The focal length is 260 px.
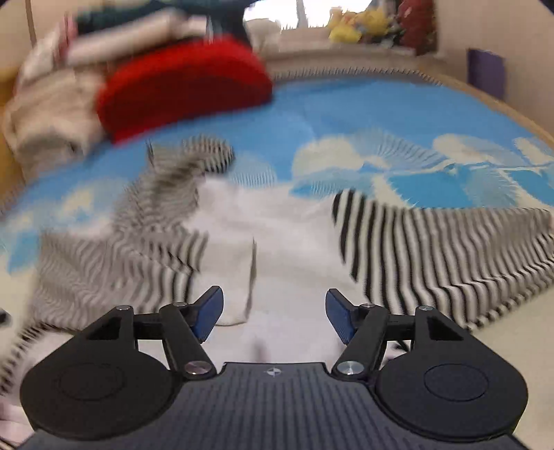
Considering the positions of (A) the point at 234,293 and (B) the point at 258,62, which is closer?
(A) the point at 234,293

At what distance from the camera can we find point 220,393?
0.157 ft

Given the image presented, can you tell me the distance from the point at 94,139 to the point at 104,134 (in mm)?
52

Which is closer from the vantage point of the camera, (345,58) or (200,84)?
(200,84)

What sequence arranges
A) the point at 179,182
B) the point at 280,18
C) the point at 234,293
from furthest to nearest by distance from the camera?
the point at 280,18 > the point at 179,182 > the point at 234,293

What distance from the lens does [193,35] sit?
25.40 inches

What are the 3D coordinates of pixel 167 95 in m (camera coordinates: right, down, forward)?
(-0.333, -0.422, 0.661)

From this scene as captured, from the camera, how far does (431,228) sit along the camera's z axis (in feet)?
0.957

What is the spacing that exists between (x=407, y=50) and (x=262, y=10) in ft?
3.888

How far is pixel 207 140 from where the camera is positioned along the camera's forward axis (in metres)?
0.501

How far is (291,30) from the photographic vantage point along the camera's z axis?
50.06 inches

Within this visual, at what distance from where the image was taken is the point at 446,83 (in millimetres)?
861

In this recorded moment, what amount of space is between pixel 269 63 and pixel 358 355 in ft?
4.258

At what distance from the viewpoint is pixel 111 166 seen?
596 mm

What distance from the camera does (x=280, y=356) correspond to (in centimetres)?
21.2

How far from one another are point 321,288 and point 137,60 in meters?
0.891

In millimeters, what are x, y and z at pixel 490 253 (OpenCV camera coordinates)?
(271, 26, 245)

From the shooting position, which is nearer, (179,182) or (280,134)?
(179,182)

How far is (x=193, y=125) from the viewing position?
697 millimetres

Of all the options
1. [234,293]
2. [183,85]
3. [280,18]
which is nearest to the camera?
[234,293]

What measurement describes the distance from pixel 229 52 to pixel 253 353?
771 mm

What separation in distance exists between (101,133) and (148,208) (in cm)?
65.1

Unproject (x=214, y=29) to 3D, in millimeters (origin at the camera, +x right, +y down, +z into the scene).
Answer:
(-219, -721, 688)
